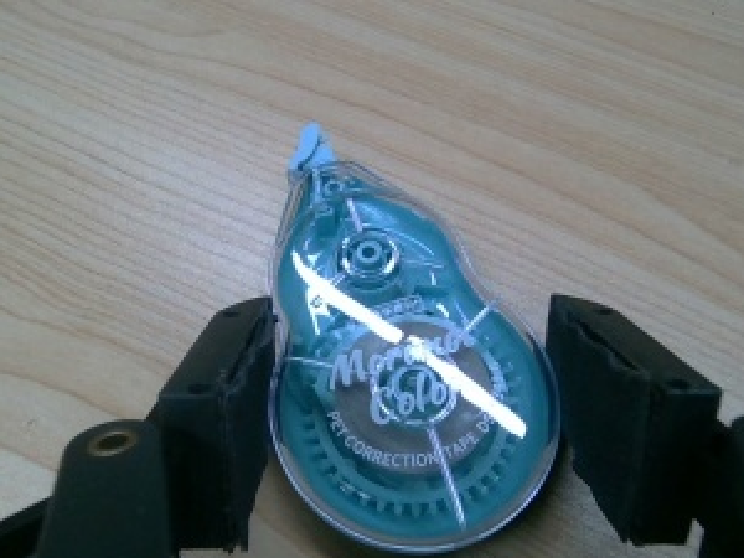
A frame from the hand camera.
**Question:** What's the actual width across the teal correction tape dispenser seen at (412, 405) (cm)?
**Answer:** 4.1

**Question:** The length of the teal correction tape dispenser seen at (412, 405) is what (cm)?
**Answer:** 5.9

